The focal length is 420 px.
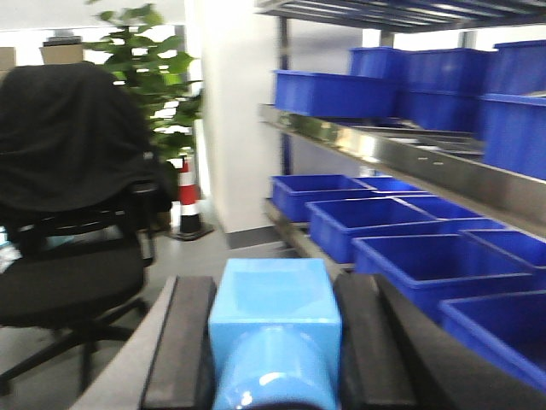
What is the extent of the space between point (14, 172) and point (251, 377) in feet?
5.57

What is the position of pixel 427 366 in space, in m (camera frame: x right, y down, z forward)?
(0.027, 0.030, 0.075)

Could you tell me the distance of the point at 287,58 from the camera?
2.16 metres

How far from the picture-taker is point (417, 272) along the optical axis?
1.54 metres

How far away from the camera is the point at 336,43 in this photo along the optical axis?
7.456 feet

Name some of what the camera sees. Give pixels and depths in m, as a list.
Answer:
- striped cone (186, 200): 2.567 m
- light blue block (275, 303): 0.098 m
- leafy plant (153, 77): 2.430 m

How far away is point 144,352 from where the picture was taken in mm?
84

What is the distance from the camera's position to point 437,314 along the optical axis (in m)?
1.18

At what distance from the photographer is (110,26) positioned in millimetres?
2726

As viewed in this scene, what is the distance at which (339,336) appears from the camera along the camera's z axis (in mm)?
93

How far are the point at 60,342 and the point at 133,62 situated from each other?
155.5 centimetres

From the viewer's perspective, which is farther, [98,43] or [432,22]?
[98,43]

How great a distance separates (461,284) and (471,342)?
0.766ft

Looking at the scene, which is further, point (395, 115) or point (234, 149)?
point (234, 149)

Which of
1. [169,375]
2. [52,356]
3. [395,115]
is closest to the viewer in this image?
[169,375]

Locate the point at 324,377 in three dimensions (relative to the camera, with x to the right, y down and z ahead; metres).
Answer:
(0.010, 0.037, 0.085)

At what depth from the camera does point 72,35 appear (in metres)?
2.69

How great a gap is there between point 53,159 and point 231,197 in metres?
0.99
